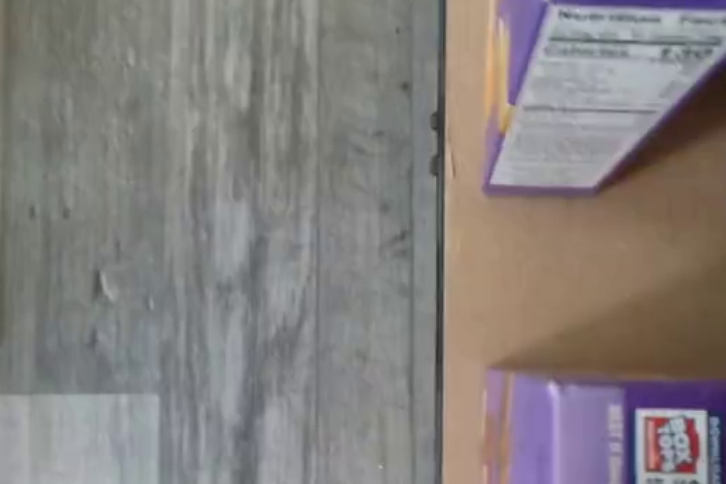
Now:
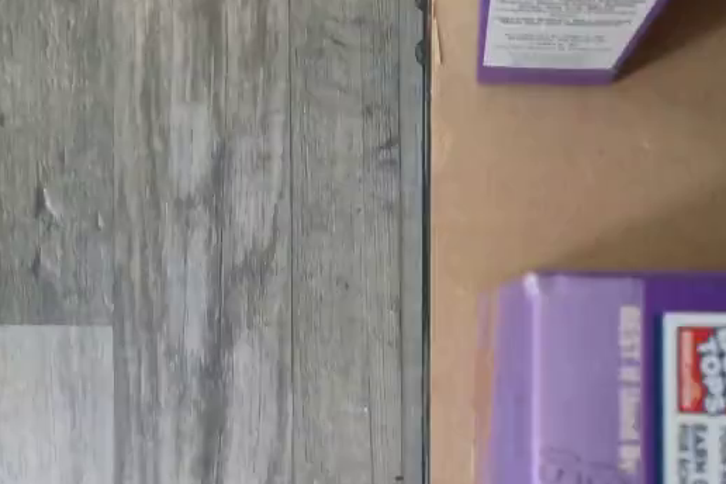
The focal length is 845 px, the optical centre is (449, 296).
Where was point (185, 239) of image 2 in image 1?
[224, 318]
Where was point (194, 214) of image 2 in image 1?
[233, 297]
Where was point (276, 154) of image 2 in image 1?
[305, 244]
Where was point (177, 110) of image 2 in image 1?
[221, 206]
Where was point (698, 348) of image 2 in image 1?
[657, 430]
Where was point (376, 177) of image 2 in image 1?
[391, 264]
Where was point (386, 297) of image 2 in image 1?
[399, 368]
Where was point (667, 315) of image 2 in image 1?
[638, 410]
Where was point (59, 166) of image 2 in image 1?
[116, 254]
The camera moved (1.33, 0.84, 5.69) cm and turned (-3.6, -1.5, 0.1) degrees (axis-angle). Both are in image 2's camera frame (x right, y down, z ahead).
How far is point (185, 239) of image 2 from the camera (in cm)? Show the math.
Match in image 1: (224, 318)
Lens distortion: small
Corrected for the turn = (224, 318) rotated by (3.6, 1.5, -0.1) degrees = (247, 265)
Shift in x = 247 - 185 = 62 px
Pixels from centre = 247 - 449 = -202 px
Depth = (focal length · move right - pixels from centre · move ahead) / shift = (845 · 1.33 - (-202) · 5.69) / 62 = (1123.85 - (-1149.38)) / 62 = 2273.23 / 62 = 36.7 cm
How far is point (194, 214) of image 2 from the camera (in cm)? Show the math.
Match in image 1: (233, 297)
Lens distortion: small
Corrected for the turn = (233, 297) rotated by (3.6, 1.5, -0.1) degrees = (256, 244)
Shift in x = 256 - 194 = 62 px
Pixels from centre = 256 - 449 = -193 px
Depth = (focal length · move right - pixels from centre · move ahead) / shift = (845 · 1.33 - (-193) · 5.69) / 62 = (1123.85 - (-1098.17)) / 62 = 2222.02 / 62 = 35.8 cm
